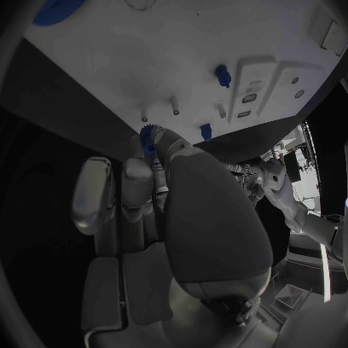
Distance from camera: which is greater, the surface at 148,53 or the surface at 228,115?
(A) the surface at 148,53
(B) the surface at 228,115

(B) the surface at 228,115

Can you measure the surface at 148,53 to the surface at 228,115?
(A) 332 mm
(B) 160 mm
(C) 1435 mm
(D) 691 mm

(B) 160 mm

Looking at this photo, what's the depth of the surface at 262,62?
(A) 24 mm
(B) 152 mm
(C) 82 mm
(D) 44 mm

(C) 82 mm

